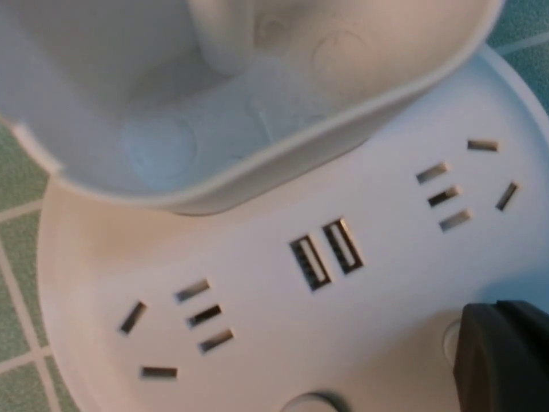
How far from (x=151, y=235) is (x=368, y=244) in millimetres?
48

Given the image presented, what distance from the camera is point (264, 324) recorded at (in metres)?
0.115

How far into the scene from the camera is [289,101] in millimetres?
122

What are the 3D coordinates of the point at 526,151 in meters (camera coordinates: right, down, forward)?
(0.059, -0.013, 0.119)

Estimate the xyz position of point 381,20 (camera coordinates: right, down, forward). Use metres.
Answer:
(0.024, -0.042, 0.117)

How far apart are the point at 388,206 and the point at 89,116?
2.57 inches

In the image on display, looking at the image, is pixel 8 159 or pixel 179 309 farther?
pixel 8 159

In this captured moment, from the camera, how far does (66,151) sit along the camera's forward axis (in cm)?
7.3

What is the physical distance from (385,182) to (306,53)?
0.118 feet

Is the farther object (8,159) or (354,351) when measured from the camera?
(8,159)

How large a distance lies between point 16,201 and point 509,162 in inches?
5.01

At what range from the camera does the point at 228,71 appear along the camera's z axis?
0.391 ft

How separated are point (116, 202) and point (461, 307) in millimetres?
86

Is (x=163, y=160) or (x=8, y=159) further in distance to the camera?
(x=8, y=159)

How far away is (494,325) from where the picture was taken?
0.102 m

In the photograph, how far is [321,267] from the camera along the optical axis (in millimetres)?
116

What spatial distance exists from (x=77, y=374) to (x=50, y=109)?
0.218ft

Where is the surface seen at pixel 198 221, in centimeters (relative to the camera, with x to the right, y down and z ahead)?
(-1.7, 0.3, 11.5)

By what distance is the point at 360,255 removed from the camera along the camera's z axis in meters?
0.116

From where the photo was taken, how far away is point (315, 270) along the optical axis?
116mm

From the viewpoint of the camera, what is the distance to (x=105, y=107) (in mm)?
108
